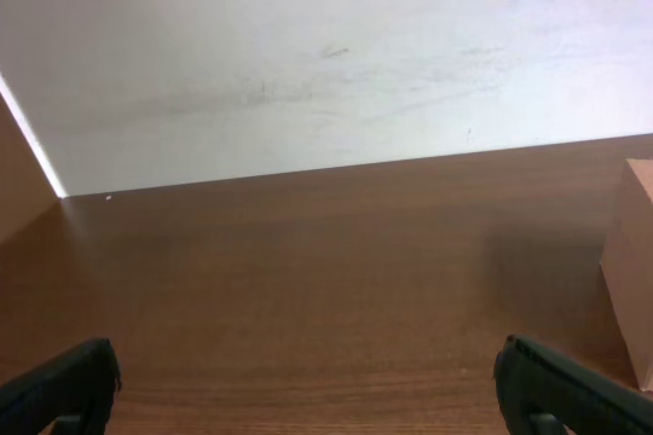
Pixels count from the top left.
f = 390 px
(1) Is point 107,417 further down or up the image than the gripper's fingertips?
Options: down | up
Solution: down
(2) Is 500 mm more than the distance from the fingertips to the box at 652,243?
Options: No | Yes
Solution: Yes
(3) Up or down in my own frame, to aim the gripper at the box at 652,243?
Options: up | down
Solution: down
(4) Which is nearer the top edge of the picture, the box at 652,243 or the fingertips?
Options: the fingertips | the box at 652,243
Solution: the box at 652,243
